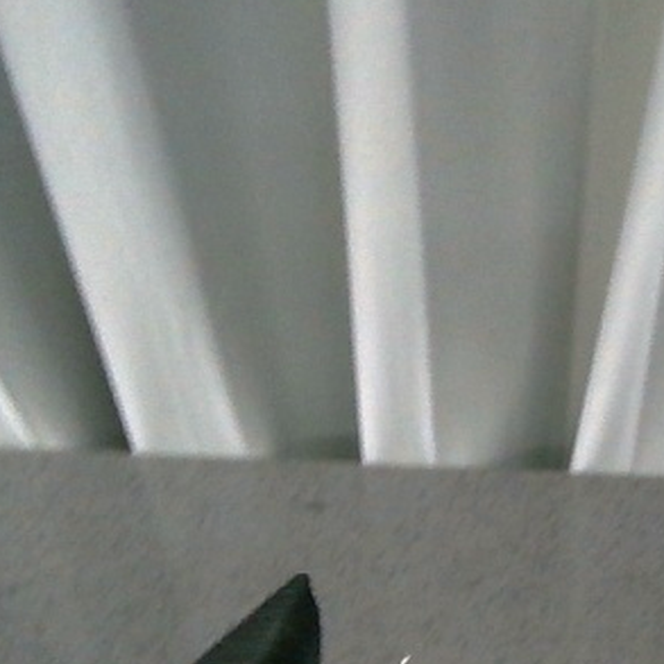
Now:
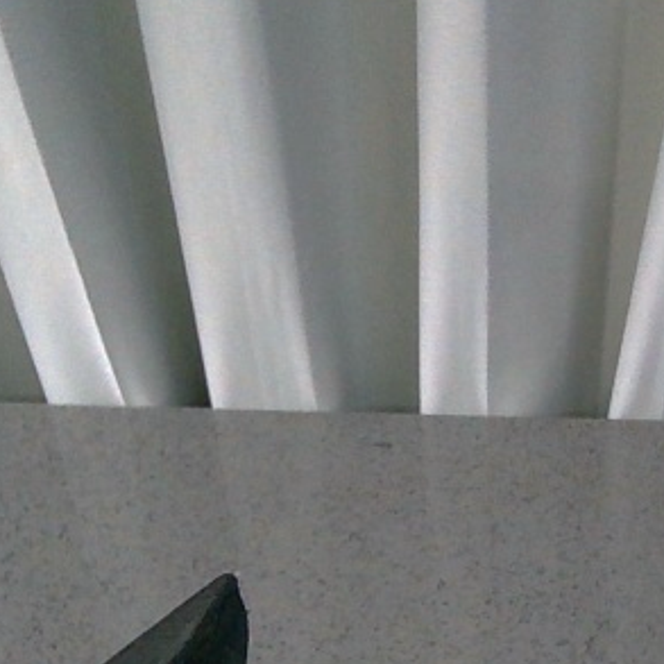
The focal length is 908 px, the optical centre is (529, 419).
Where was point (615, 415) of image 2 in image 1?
[577, 469]
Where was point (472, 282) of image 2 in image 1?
[410, 332]
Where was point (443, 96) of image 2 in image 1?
[364, 133]
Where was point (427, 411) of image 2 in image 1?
[368, 461]
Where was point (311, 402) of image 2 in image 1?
[240, 449]
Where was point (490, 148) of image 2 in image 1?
[424, 192]
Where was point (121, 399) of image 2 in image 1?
[27, 442]
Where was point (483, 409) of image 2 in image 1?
[431, 461]
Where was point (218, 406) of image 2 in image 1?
[138, 451]
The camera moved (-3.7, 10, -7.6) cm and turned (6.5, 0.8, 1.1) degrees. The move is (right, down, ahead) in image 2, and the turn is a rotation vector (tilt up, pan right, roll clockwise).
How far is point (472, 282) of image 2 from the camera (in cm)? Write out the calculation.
Same point in image 1: (410, 332)
Lens distortion: small
Without the rotation = (410, 332) rotated by (-6.5, -0.8, -1.1) degrees = (397, 438)
Shift in y = 438 - 282 = 156 px
Pixels from centre = 438 - 419 = 19 px
Depth = (focal length × move down - pixels from centre × move ahead) / shift = (908 × 10 - 19 × (-7.6)) / 156 = (9080 - (-144.4)) / 156 = 9224.4 / 156 = 59.1 cm
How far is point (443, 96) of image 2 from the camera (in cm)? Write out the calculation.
Same point in image 1: (364, 133)
Lens distortion: small
Without the rotation = (364, 133) rotated by (-6.5, -0.8, -1.1) degrees = (351, 245)
Shift in y = 245 - 96 = 149 px
Pixels from centre = 245 - 419 = -174 px
Depth = (focal length × move down - pixels from centre × move ahead) / shift = (908 × 10 - (-174) × (-7.6)) / 149 = (9080 - 1322.4) / 149 = 7757.6 / 149 = 52.1 cm
